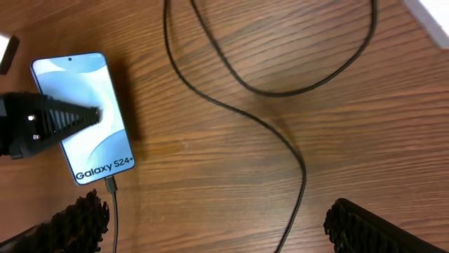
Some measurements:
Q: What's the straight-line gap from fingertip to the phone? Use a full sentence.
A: The straight-line distance between the gripper tips and the phone is 25.9 centimeters.
